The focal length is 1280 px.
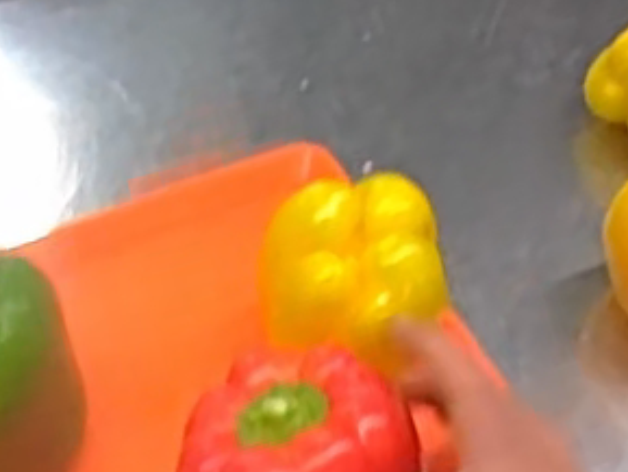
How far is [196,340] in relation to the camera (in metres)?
0.569

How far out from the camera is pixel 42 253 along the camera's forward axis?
1.932ft

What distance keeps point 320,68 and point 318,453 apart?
0.489m

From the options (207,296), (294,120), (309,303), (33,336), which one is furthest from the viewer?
(294,120)

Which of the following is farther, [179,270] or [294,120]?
[294,120]

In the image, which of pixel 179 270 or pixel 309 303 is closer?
pixel 309 303

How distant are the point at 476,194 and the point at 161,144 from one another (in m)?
0.207

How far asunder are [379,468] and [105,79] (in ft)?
1.662

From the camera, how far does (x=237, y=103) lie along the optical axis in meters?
0.858

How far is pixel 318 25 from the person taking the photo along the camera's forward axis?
0.908 metres

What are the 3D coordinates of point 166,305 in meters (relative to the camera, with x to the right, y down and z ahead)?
(-0.067, 0.031, 0.580)

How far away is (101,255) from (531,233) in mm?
289

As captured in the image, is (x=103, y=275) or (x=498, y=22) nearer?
(x=103, y=275)

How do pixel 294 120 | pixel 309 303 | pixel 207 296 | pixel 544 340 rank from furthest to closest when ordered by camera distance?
pixel 294 120 > pixel 544 340 > pixel 207 296 > pixel 309 303

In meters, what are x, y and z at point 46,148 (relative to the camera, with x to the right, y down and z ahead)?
(-0.172, -0.056, 0.825)

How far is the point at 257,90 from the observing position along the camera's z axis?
34.04 inches

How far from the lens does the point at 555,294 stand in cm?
74.3

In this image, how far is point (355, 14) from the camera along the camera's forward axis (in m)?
0.914

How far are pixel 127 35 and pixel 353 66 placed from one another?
0.162m

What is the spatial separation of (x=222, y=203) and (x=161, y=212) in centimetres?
2.9

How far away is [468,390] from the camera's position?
0.430m

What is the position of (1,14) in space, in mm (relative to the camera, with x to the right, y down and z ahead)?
(-224, -159, 913)

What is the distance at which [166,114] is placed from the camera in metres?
0.851
